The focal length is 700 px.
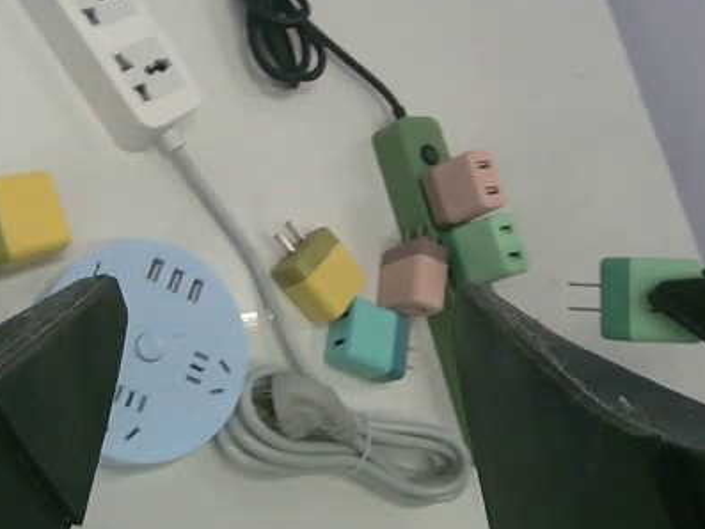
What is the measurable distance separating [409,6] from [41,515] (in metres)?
0.551

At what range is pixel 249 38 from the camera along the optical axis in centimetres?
44.3

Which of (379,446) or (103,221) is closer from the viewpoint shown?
(103,221)

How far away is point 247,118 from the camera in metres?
0.443

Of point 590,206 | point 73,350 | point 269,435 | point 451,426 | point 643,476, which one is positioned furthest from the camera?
point 590,206

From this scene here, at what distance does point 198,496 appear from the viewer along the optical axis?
35.7 centimetres

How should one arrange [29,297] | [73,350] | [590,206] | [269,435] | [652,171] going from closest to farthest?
[73,350]
[29,297]
[269,435]
[590,206]
[652,171]

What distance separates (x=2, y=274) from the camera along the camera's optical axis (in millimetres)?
323

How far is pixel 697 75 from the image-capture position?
0.798 meters

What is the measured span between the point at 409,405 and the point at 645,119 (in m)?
0.514

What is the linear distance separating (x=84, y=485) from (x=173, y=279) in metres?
0.232

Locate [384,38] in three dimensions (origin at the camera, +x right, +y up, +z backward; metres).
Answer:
(0.025, 0.182, -0.549)

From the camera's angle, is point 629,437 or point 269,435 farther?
point 269,435

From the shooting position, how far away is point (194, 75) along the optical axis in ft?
1.393

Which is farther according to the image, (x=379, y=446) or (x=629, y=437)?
(x=379, y=446)

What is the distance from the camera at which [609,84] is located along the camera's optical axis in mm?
768

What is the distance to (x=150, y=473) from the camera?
0.345 m

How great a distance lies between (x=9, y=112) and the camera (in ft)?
1.131

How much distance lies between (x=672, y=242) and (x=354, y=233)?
1.419 ft

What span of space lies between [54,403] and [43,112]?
0.964ft

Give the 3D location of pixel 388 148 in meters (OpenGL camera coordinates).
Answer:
(0.025, 0.084, -0.498)

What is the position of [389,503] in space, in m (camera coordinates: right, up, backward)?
(0.022, -0.143, -0.431)

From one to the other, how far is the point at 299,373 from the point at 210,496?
8.5 cm
